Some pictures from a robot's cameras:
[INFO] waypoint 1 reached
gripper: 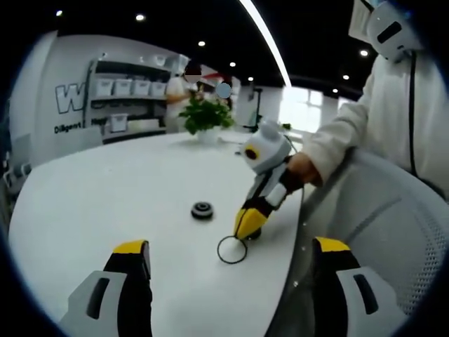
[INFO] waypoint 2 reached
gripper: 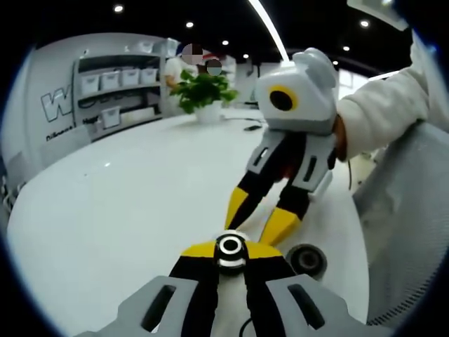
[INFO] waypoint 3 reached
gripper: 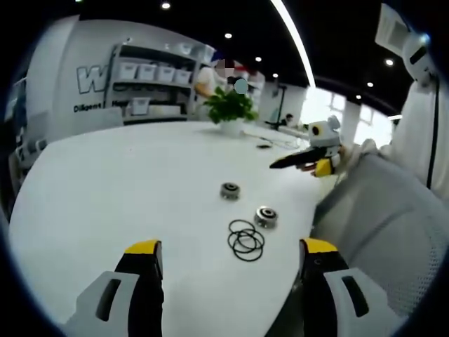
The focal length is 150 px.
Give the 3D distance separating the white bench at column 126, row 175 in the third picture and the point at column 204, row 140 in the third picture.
They're about 18.4 inches apart.
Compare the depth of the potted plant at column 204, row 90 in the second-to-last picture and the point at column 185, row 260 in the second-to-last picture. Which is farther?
the potted plant at column 204, row 90 in the second-to-last picture
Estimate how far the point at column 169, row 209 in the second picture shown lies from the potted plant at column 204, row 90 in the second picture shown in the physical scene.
My estimate is 25.2 inches.
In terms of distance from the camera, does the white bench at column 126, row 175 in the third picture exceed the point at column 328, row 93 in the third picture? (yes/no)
no
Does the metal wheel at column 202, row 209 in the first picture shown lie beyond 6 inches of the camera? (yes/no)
yes
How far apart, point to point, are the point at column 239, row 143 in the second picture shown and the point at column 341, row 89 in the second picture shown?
Around 208.3 inches.
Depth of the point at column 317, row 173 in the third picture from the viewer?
That's 8.8 inches.
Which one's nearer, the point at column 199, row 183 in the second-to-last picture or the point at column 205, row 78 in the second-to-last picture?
That's the point at column 199, row 183 in the second-to-last picture.
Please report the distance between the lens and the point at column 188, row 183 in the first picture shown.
About 16.2 inches.
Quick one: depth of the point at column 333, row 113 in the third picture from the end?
Close to 151.9 inches.
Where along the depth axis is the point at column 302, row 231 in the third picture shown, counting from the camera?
The point at column 302, row 231 in the third picture shown sits about 9.5 inches away.
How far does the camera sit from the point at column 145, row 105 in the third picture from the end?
I'd say 91.6 inches.
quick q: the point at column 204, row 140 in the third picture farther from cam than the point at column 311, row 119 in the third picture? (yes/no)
no
